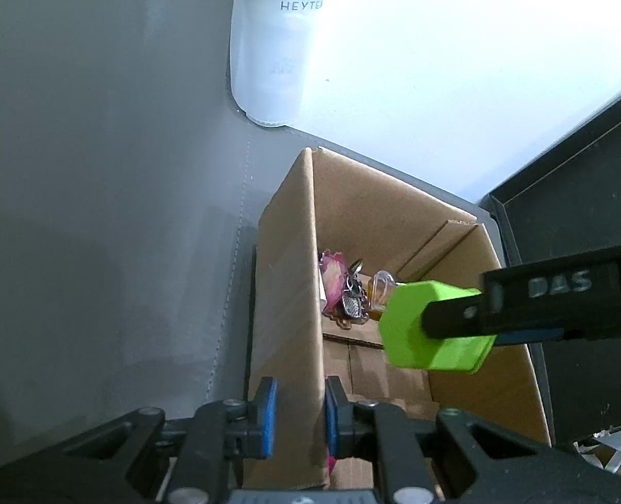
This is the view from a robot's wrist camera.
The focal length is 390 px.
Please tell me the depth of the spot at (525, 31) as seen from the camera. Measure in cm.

25.9 cm

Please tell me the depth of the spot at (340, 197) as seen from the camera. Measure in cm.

20.4 cm

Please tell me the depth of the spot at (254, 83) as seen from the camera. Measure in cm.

26.8 cm

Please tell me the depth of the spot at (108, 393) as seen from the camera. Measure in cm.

15.2 cm

